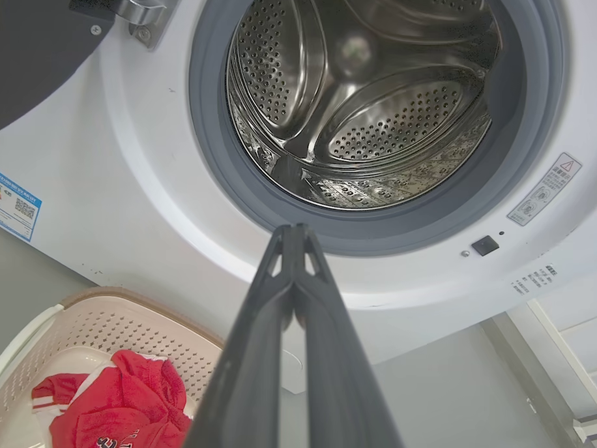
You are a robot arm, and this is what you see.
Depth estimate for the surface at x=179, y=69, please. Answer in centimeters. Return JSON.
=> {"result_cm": 30.6}
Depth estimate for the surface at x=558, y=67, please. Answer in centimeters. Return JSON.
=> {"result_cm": 25.2}
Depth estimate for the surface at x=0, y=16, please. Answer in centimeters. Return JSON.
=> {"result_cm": 18.8}
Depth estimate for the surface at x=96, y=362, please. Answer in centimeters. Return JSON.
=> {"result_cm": 47.7}
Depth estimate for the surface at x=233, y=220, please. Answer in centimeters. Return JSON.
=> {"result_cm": 41.1}
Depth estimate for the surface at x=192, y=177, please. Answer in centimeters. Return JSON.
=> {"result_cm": 38.0}
